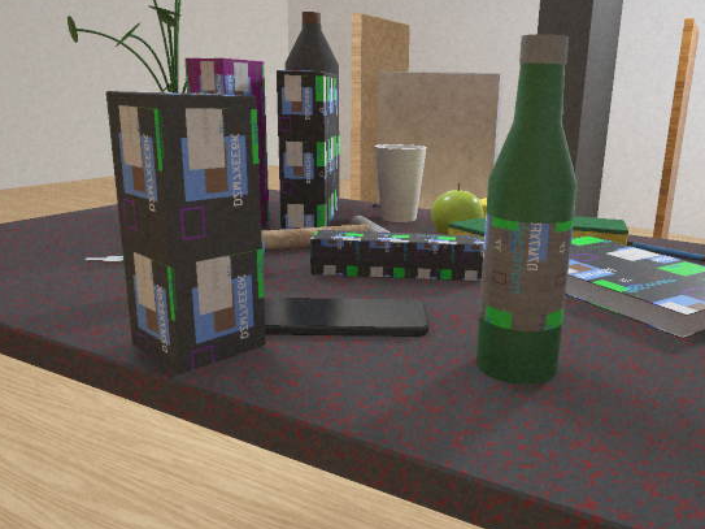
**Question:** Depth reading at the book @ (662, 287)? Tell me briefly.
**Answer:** 54.1 centimetres from the camera.

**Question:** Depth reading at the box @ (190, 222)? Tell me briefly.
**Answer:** 41.0 centimetres from the camera.

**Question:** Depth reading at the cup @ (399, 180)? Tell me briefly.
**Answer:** 89.3 centimetres from the camera.

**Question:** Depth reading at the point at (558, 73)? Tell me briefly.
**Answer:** 36.5 centimetres from the camera.

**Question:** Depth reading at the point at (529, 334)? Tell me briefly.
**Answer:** 39.6 centimetres from the camera.

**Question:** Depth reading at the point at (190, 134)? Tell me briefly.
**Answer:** 39.7 centimetres from the camera.

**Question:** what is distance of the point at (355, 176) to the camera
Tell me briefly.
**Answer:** 256.0 centimetres, roughly.

